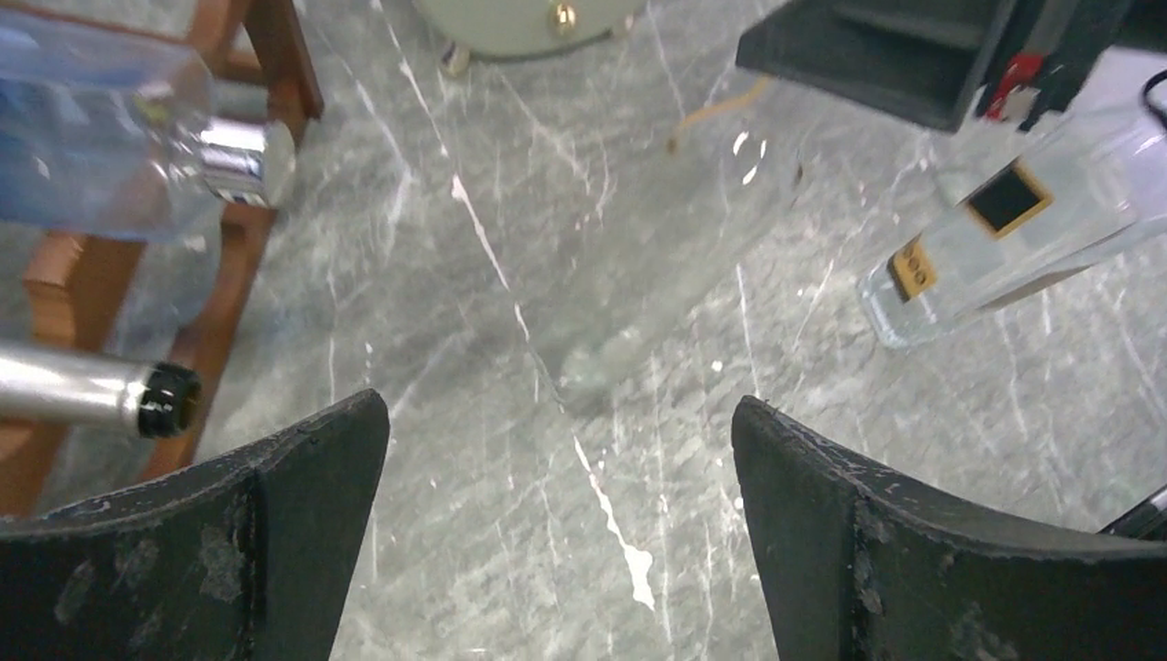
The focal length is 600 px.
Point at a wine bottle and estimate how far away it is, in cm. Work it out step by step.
Location: (66, 386)
Edges: (92, 424), (102, 356)
Apparent span = √((102 - 92)² + (424 - 356)²) = 69 px
Actual span ≈ 2.5 cm
Distance = focal length · actual span / apparent span = 600 · 2.5 / 69 = 21.7 cm
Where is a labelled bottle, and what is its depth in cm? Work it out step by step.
Location: (123, 159)
Edges: (124, 238), (154, 40)
Apparent span = √((154 - 124)² + (238 - 40)²) = 200 px
Actual span ≈ 7.5 cm
Distance = focal length · actual span / apparent span = 600 · 7.5 / 200 = 22.5 cm
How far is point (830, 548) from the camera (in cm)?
9.2
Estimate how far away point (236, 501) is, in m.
0.082
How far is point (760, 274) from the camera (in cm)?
46.1
